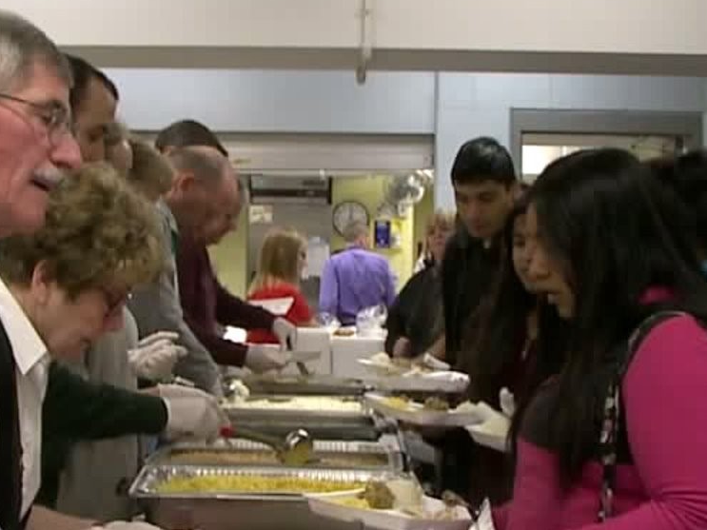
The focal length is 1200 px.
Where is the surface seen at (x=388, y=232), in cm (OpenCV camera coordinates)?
(21, -20, 731)

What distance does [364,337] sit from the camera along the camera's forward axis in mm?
6056

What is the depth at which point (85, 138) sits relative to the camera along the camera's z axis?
7.39ft

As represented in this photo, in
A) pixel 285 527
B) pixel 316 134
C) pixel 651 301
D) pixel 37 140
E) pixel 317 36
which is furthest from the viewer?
pixel 316 134

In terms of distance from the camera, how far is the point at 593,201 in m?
1.65

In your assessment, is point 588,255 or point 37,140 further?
point 588,255

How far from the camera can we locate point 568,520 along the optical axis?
1.65 meters

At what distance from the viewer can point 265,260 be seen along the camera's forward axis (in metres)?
6.34

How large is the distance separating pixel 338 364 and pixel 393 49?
6.84 feet

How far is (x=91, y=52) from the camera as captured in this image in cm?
421

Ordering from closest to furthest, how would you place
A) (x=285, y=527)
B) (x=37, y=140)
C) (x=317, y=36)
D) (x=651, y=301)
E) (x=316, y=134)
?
(x=37, y=140), (x=651, y=301), (x=285, y=527), (x=317, y=36), (x=316, y=134)

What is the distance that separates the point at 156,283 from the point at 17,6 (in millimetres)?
1650

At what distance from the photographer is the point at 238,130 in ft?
20.7

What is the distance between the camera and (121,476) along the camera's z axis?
2.28m

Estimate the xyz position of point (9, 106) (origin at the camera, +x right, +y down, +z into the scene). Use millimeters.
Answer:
(-335, -155, 1143)

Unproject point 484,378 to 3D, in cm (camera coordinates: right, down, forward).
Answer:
(30, 26, 285)

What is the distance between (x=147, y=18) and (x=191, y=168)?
84cm

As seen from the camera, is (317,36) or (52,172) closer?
(52,172)

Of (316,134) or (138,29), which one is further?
(316,134)

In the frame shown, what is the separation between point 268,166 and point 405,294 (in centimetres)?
162

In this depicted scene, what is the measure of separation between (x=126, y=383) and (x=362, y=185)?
4.73 meters

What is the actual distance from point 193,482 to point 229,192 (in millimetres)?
1673

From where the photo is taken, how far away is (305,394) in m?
3.62
